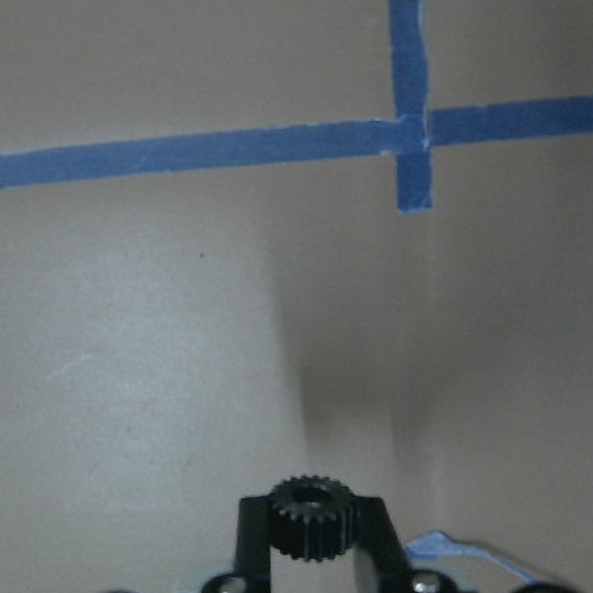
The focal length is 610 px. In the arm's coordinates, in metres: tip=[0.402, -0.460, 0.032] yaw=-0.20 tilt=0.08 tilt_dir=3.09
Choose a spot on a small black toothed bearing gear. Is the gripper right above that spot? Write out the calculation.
Small black toothed bearing gear: pixel (310, 506)
Spot straight below the gripper: (310, 535)
Gap right in the picture ≈ 0.001 m
Gap up in the picture ≈ 0.012 m
Picture right, in the arm's axes = (cos(yaw), sin(yaw)) = (cos(-0.20), sin(-0.20)) = (0.980, -0.199)
Picture up, in the arm's axes = (-sin(yaw), cos(yaw)) = (0.199, 0.980)
Move = gap right · picture right + gap up · picture up = 0.001 · (0.980, -0.199) + 0.012 · (0.199, 0.980) = (0.003, 0.012) m
Goal = tip + move = (0.402, -0.460) + (0.003, 0.012) = (0.405, -0.448) m
Length of the move = √(0.003² + 0.012²) = 0.012 m
Lined up (within 0.02 m)? 0.012 < 0.02, so yes
